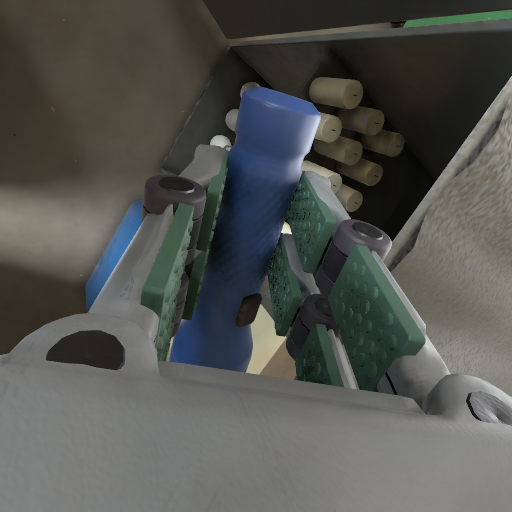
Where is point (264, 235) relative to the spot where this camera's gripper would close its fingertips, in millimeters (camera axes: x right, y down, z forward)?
(6, 0, 2)

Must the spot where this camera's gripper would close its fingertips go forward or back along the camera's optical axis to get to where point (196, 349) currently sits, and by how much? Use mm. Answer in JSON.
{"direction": "forward", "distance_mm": 30}

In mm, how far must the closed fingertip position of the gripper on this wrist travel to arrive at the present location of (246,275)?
20

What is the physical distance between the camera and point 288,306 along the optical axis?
114mm

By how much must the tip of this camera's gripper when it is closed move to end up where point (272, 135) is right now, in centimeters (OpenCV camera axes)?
(0.8, -3.2, -1.9)

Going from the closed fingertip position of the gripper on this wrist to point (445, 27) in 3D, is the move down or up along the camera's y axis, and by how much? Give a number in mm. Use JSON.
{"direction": "up", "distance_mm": 246}

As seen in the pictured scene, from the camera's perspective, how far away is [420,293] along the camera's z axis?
221 millimetres

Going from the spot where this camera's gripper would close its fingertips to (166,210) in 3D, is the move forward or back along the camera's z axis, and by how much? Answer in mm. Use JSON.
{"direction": "back", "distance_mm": 54}

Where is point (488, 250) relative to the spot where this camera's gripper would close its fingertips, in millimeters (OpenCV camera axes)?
(173, 5, 110)

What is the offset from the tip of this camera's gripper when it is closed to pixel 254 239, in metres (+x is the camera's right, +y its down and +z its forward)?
(0.002, 0.002, 0.002)

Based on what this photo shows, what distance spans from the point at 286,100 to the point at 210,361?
0.391 feet

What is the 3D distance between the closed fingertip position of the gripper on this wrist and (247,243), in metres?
0.005

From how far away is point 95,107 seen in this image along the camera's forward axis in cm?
79.4

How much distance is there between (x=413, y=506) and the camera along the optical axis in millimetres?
31

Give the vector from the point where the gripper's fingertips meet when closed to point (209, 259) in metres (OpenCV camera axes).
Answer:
(-0.018, 0.010, 0.015)

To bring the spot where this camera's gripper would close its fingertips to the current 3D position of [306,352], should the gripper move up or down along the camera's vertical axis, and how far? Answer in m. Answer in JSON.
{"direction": "down", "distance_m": 0.039}

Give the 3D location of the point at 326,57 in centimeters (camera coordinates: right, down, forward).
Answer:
(11.7, -32.8, 53.7)

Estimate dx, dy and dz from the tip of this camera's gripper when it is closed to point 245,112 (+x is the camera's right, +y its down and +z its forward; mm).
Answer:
(-1, -41, -16)

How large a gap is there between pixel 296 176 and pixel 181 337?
3.89 inches

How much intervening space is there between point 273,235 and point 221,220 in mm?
22
